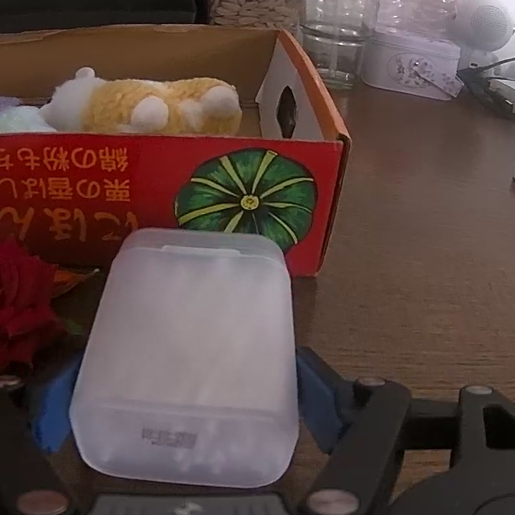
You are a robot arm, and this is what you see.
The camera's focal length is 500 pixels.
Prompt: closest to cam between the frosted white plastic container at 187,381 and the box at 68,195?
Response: frosted white plastic container

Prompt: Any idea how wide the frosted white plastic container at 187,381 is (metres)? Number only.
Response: 0.053

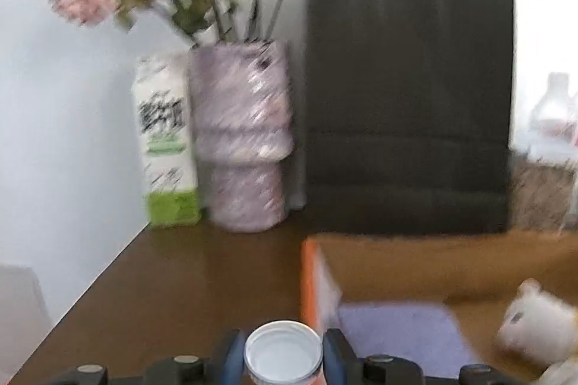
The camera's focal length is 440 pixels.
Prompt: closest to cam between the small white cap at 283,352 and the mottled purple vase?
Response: small white cap

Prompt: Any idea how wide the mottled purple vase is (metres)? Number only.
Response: 0.121

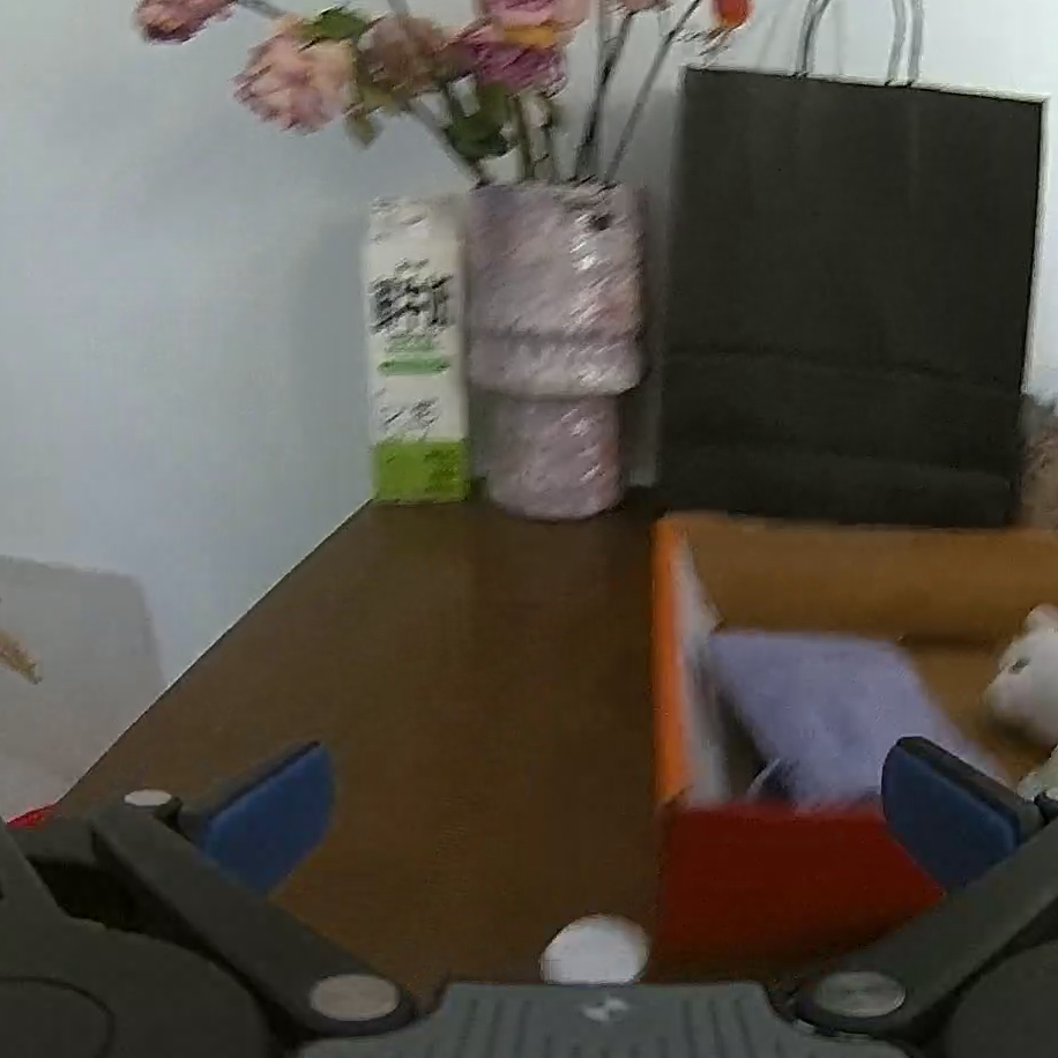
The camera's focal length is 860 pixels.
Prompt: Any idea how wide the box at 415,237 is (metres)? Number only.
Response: 0.073

